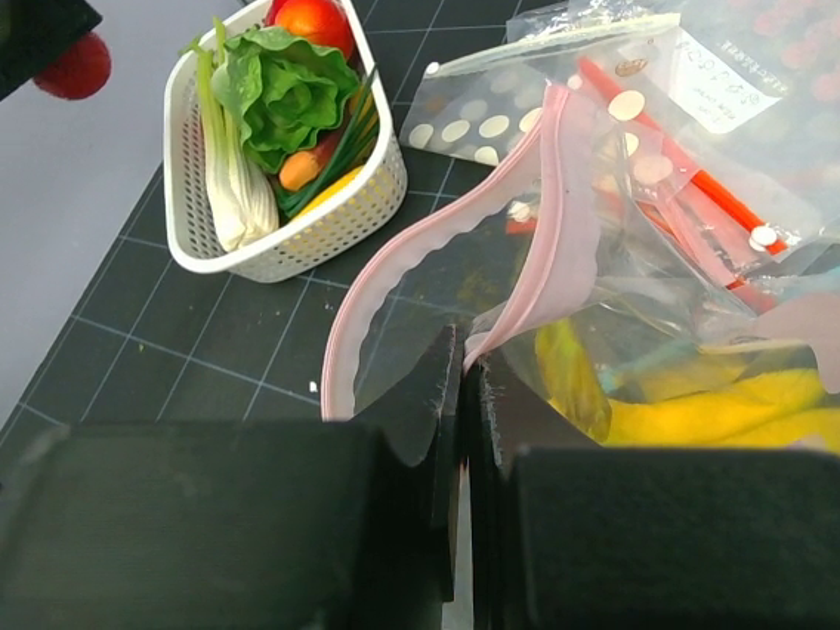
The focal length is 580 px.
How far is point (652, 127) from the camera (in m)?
0.46
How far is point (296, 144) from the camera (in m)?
0.52
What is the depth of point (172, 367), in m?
0.58
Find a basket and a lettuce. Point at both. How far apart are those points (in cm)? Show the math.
Basket: at (360, 209), depth ≈ 49.9 cm
Lettuce: at (284, 86), depth ≈ 47.7 cm
Offset across the image ≈ 11.6 cm
Depth offset = 49.9 - 47.7 = 2.2 cm
Total distance = √(offset across the image² + depth offset²) = √(11.6² + 2.2²) = 11.8 cm
